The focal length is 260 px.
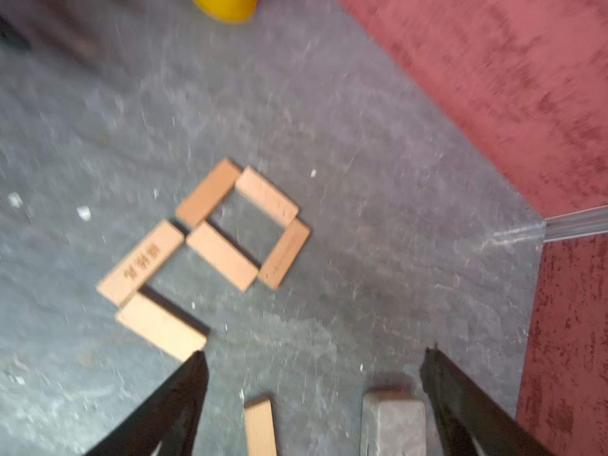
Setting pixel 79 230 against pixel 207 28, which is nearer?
pixel 79 230

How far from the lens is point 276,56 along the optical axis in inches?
13.86

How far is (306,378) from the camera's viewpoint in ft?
0.919

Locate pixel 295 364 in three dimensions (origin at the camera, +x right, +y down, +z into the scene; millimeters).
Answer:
(-9, 137, 279)

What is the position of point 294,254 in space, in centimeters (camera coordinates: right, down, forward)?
(-1.0, 2.7, 29.0)

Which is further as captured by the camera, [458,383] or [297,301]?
[297,301]

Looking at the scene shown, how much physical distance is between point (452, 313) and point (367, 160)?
0.246m

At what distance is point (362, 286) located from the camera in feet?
1.078

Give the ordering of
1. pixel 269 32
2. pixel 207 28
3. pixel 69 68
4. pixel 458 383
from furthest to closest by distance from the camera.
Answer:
pixel 269 32, pixel 207 28, pixel 69 68, pixel 458 383

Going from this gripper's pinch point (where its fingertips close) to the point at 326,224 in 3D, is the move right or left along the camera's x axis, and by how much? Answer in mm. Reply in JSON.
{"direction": "right", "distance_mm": 24}

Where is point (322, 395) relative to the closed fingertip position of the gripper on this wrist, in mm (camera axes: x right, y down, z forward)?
(16, 121, 186)

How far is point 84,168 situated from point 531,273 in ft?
2.229

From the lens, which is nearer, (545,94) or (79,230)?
(79,230)

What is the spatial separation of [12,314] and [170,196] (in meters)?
0.143

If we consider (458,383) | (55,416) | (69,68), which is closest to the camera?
(458,383)

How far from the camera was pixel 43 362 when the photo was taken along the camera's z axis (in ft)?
0.697

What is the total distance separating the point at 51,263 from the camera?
0.226 metres

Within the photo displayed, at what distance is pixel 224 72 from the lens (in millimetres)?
318

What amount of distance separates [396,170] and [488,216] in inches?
8.23

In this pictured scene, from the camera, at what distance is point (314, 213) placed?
326mm

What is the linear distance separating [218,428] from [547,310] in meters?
0.576

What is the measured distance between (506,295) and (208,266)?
47.6 centimetres

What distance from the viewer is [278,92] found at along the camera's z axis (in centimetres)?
34.2

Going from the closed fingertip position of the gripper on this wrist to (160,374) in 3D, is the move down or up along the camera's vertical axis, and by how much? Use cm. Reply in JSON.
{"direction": "down", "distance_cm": 7.4}

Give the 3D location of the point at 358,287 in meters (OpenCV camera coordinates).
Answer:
(0.070, 0.071, 0.327)

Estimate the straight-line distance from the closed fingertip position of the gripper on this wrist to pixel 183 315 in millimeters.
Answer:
201

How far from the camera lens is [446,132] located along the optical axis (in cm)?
45.6
